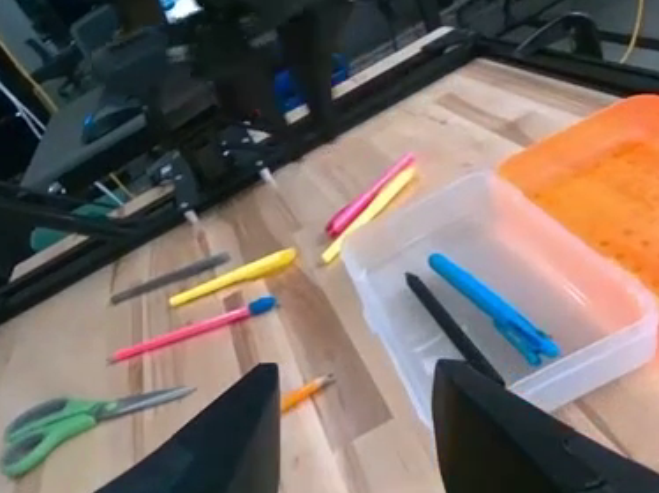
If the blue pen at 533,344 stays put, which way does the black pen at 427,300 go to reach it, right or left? Right.
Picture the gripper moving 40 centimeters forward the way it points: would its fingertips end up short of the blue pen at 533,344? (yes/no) No.
